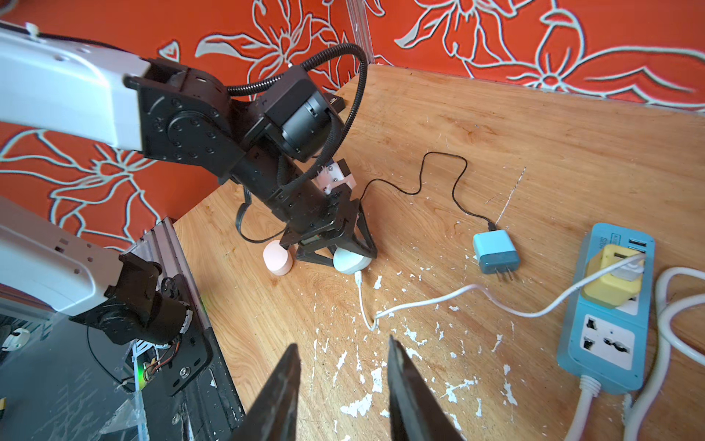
1. If this photo were rotated 360 degrees, which side would the yellow adapter @ (609, 283) be on, left or right? Answer in JSON.
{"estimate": "right"}
2. The blue power strip @ (606, 332) would fall on which page of a book spread, right or left, if the image is printed as-is? Answer in JSON.
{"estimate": "right"}
